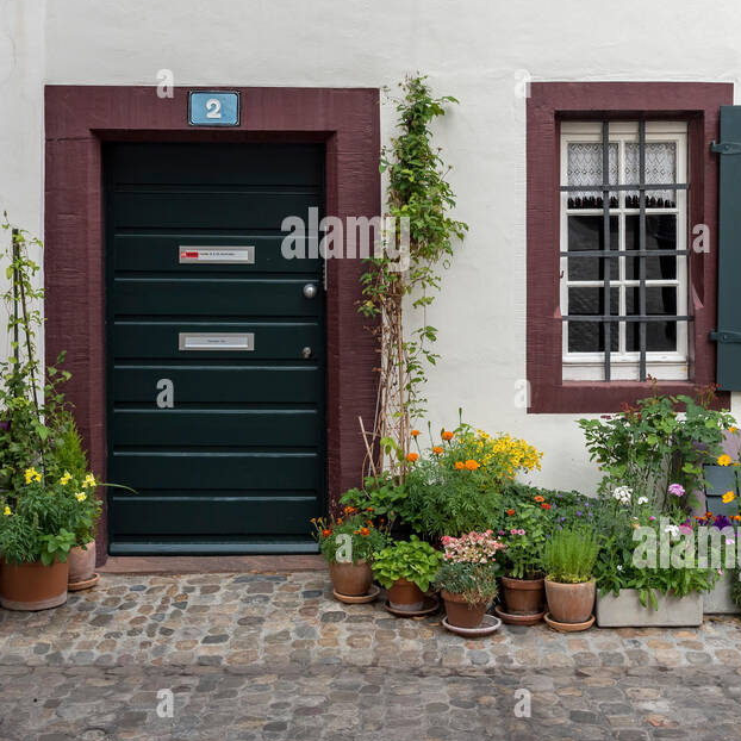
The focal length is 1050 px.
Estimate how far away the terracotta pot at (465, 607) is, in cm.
490.2
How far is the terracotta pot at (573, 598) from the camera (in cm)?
496.1
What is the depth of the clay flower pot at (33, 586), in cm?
517.6
